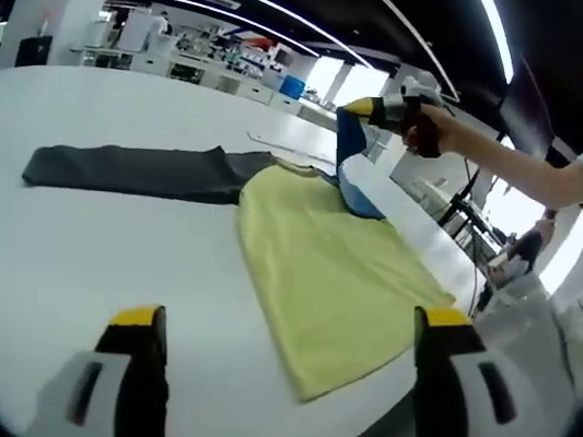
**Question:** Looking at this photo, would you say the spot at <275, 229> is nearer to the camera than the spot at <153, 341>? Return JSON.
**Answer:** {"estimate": false}

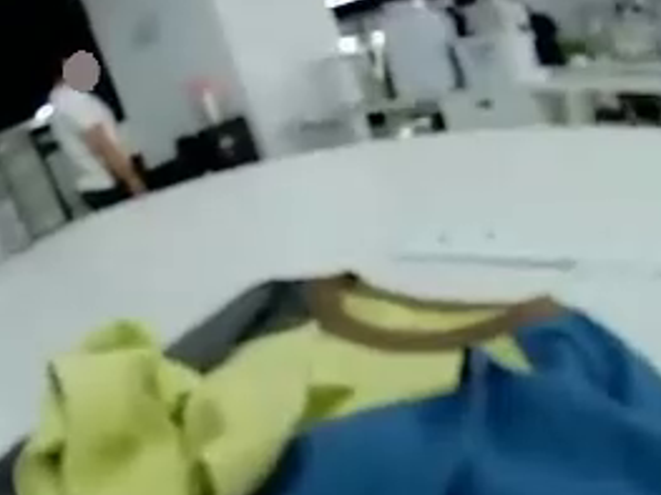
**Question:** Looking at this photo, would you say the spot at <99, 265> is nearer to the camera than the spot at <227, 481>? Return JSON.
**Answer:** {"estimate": false}

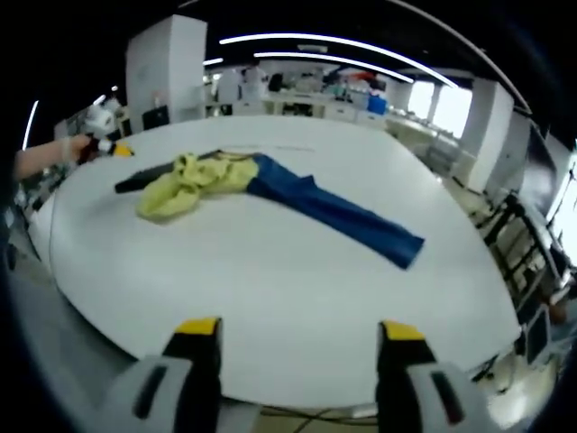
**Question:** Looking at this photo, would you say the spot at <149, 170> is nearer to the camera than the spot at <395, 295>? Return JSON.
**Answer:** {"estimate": false}

